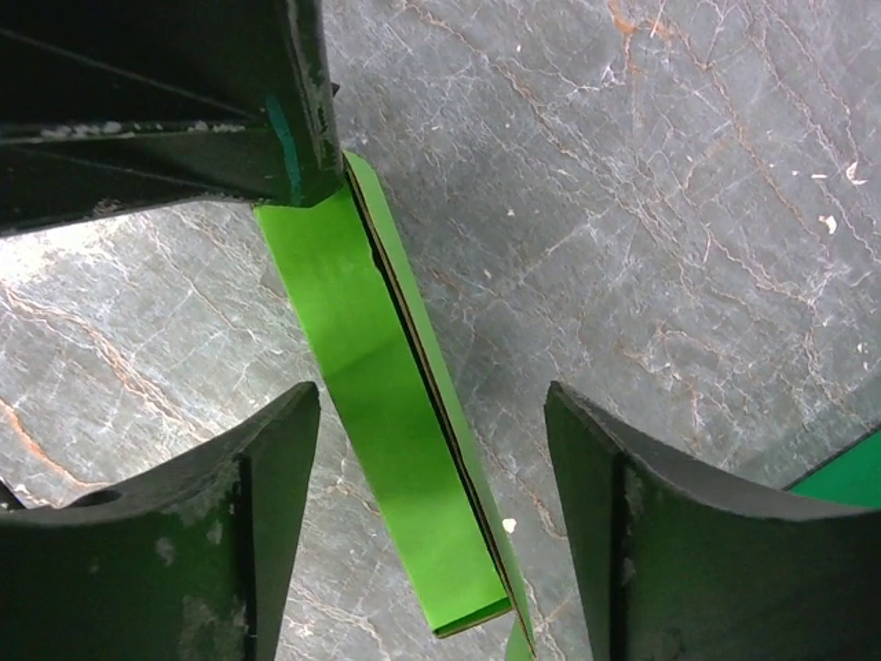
How far across, left or right, is the green sheet seen at [337, 251] from the jaws (cm)? Digits only. Positive means left.
Answer:
+2.1
how far do I still have to push forward to be even with the green sheet seen at [337, 251]
Report lengths in cm. Digits only.
Answer:
1.3
